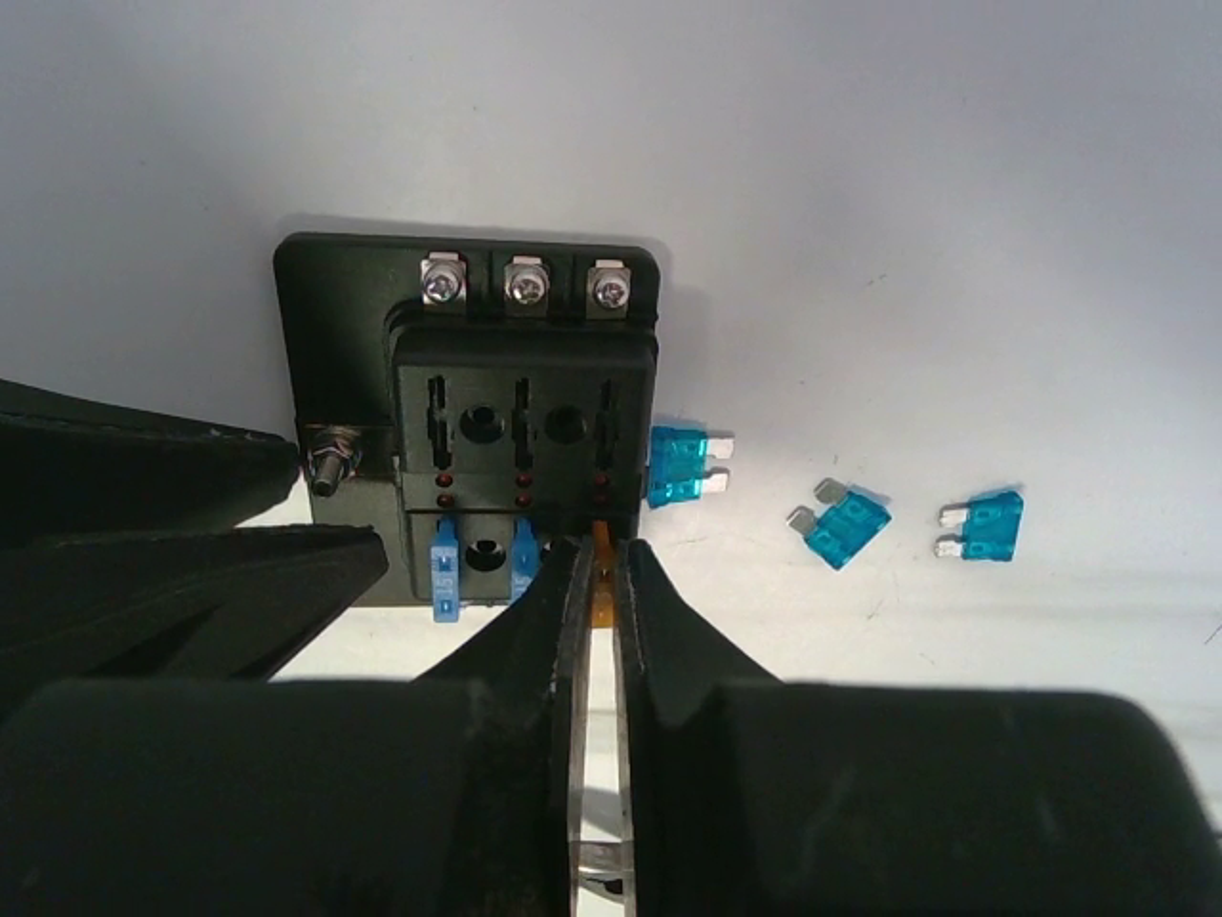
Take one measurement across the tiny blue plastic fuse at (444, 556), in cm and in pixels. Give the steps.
Real size ≈ 2.1 cm
Opposite edges: (444, 518), (444, 621)
Size in the image = 621 - 518 = 103 px
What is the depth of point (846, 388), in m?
0.16
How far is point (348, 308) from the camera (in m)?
0.14
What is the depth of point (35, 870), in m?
0.03
